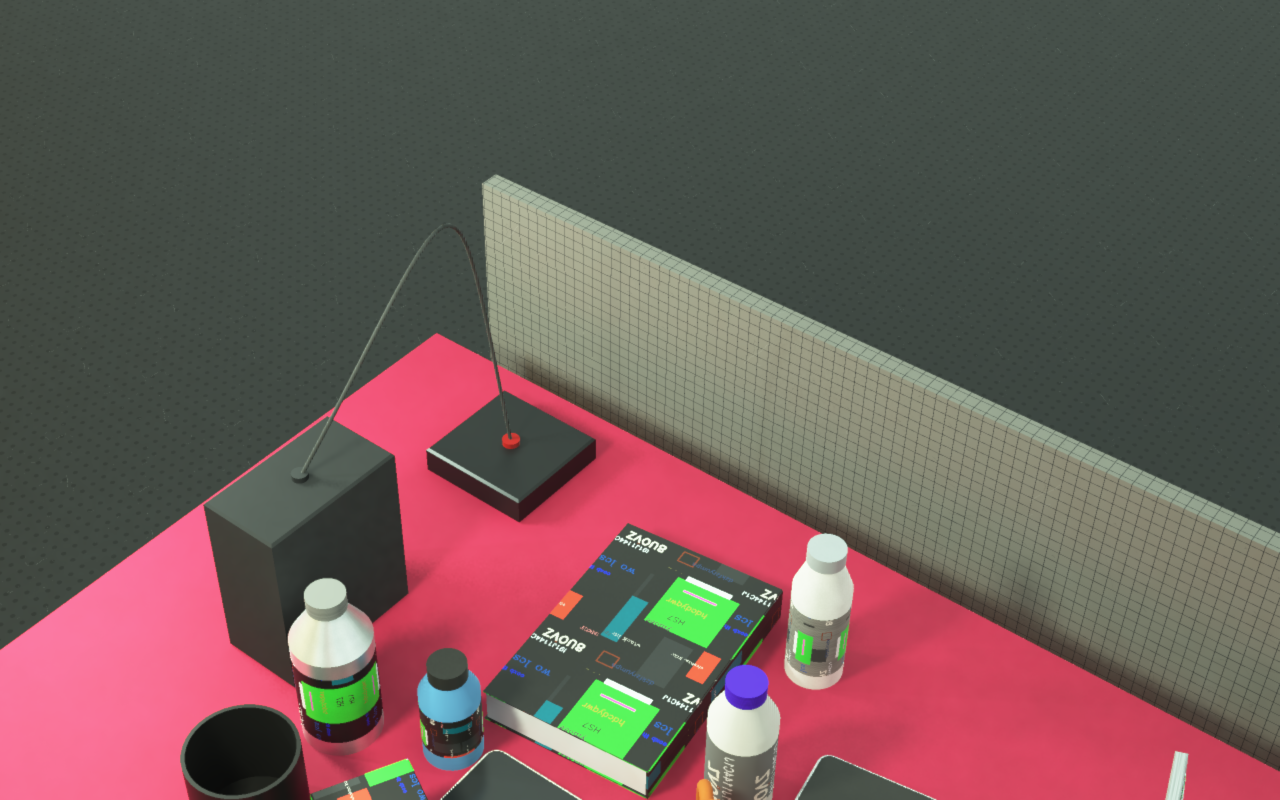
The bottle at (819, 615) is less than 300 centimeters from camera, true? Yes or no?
Yes
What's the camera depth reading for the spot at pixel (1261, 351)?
The camera is 291 centimeters from the spot at pixel (1261, 351).
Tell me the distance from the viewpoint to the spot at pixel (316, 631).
Somewhere near 130 centimeters.
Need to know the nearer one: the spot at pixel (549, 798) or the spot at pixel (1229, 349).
The spot at pixel (549, 798), it seems.
